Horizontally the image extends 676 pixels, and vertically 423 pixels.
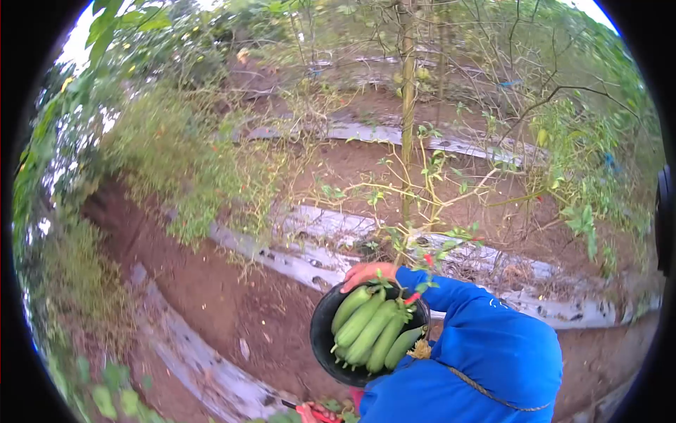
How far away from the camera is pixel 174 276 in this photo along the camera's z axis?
172.9 centimetres

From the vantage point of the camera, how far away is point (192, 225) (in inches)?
39.30

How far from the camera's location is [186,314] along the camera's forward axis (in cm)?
142.3

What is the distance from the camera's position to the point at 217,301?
5.015 feet

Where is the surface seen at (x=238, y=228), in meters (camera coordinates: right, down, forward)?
(-0.777, 0.056, 1.475)

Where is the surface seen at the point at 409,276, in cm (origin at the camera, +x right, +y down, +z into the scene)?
(15.0, 12.6, 46.3)

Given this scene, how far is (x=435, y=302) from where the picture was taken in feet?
1.297

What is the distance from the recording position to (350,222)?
1565mm

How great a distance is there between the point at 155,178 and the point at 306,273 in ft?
4.553

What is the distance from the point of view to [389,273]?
0.537m

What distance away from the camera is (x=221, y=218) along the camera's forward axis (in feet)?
5.794

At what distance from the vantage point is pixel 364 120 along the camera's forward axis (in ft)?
7.324

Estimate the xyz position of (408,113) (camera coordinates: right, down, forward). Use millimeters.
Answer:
(175, -285, 502)

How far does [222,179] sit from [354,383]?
1110mm

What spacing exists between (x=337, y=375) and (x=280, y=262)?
1143 millimetres

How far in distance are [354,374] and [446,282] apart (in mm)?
376

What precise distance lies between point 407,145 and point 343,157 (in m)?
1.671
